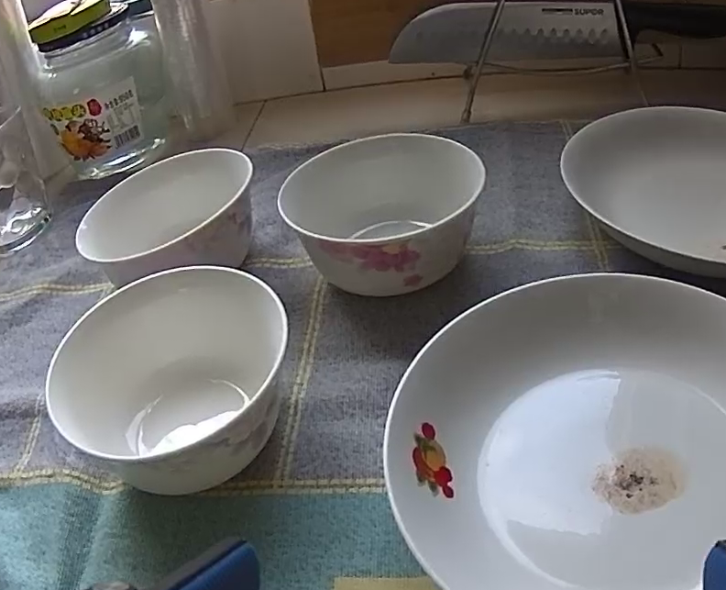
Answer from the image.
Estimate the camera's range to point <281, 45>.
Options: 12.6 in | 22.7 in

22.7 in

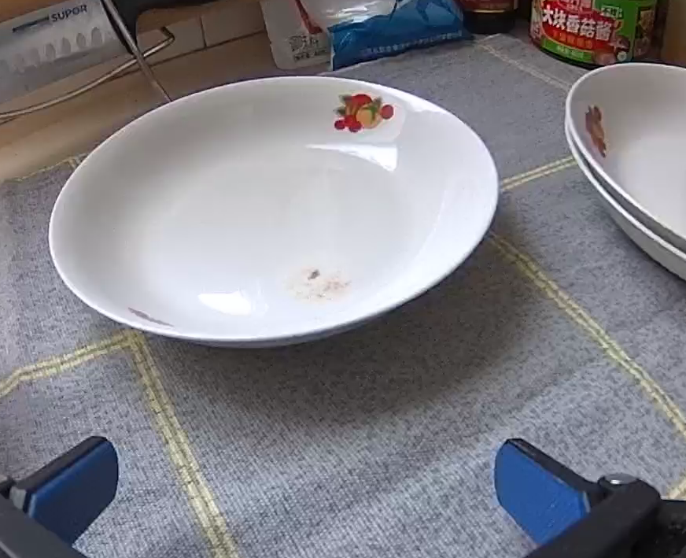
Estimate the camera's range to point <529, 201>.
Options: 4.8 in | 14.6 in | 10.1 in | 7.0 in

10.1 in

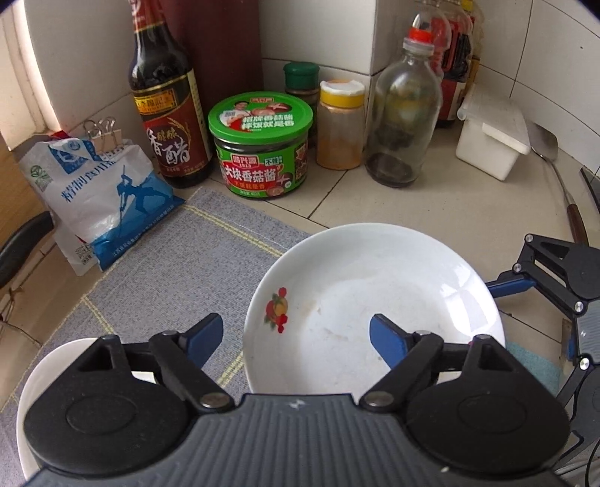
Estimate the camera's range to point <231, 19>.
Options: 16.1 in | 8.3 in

8.3 in

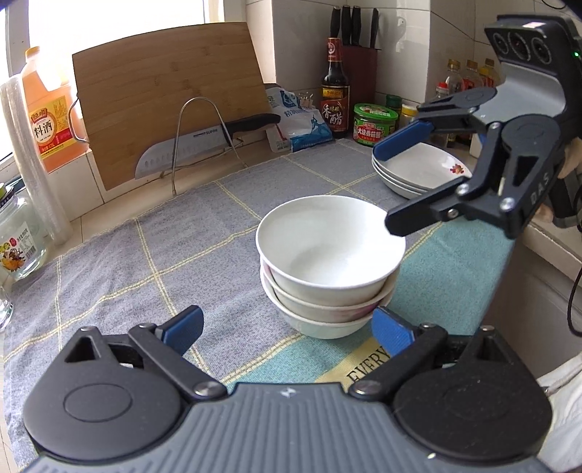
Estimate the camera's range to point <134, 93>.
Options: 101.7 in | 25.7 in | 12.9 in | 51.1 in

12.9 in

